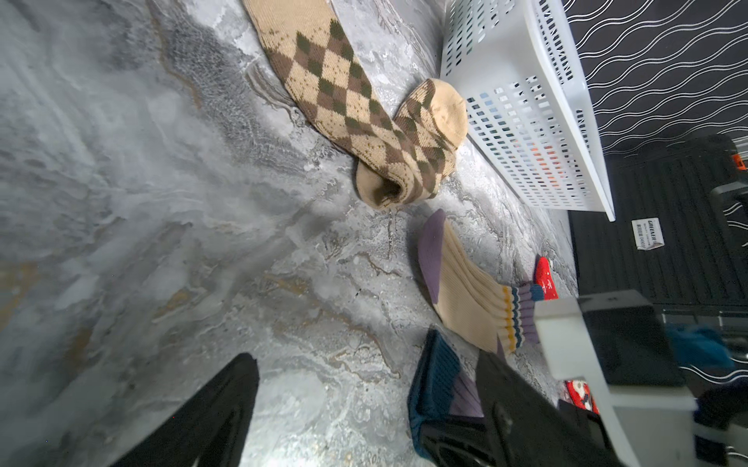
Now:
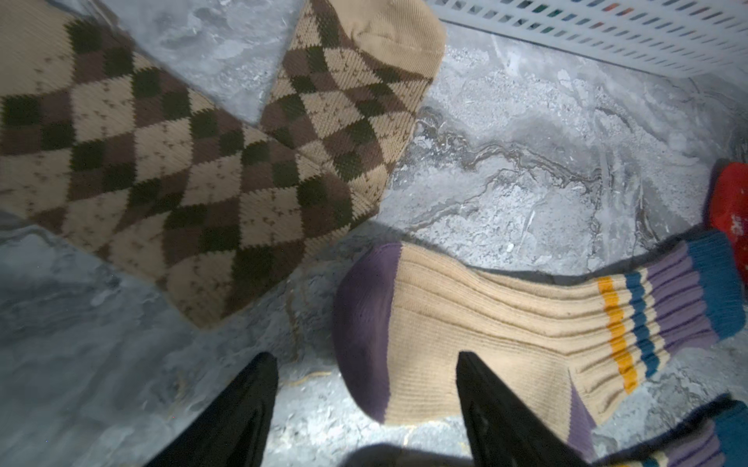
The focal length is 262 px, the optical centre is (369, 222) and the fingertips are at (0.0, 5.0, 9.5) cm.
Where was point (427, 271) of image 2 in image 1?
[449, 239]
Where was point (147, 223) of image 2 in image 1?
[372, 138]
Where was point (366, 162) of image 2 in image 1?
[439, 168]
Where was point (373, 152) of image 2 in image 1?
[442, 165]
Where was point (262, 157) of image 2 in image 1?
[403, 138]
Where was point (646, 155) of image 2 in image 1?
[517, 236]
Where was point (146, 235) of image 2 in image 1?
[375, 143]
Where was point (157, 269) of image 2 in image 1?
[381, 161]
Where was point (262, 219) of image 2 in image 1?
[410, 167]
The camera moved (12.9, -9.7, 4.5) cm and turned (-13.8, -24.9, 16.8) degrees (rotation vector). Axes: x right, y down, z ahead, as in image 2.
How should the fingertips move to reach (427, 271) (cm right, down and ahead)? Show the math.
Same point in image 1: (449, 239)
Lens distortion: small
With the camera's turn undone = (449, 239) rotated by (13.8, 24.9, -16.8) degrees = (599, 118)
Disparity in x = 599 - 427 = 172 px
Pixels from centre = 599 - 369 = 230 px
Depth = (focal length × move right - pixels from centre × move ahead) / disparity = (262 × 12.9 - 230 × 4.5) / 172 = (3379.8 - 1035) / 172 = 2344.8 / 172 = 13.6 cm
Right of the camera = (x - centre x) × depth / focal length = (427 - 369) × 13.6 / 262 = 3.0 cm
Down from the camera = (y - centre y) × depth / focal length = (271 - 222) × 13.6 / 262 = 2.5 cm
From the fingertips = (right, down, depth) - fingertips = (3.0, 2.5, 13.6) - (0.0, 5.0, 9.5) = (3.0, -2.5, 4.1) cm
Is that point where the fingertips would close? no
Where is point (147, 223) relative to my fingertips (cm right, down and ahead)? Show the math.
Same point in image 1: (372, 138)
Lens distortion: small
With the camera's turn undone = (372, 138) rotated by (13.8, 24.9, -16.8) degrees = (459, 34)
Disparity in x = 459 - 147 = 312 px
Pixels from centre = 459 - 369 = 90 px
Depth = (focal length × move right - pixels from centre × move ahead) / disparity = (262 × 12.9 - 90 × 4.5) / 312 = (3379.8 - 405) / 312 = 2974.8 / 312 = 9.5 cm
Right of the camera = (x - centre x) × depth / focal length = (147 - 369) × 9.5 / 262 = -8.0 cm
Down from the camera = (y - centre y) × depth / focal length = (223 - 222) × 9.5 / 262 = 0.0 cm
From the fingertips = (right, down, depth) - fingertips = (-8.0, 0.0, 9.5) - (0.0, 5.0, 9.5) = (-8.0, -5.0, 0.0) cm
Is that point where the fingertips would close? no
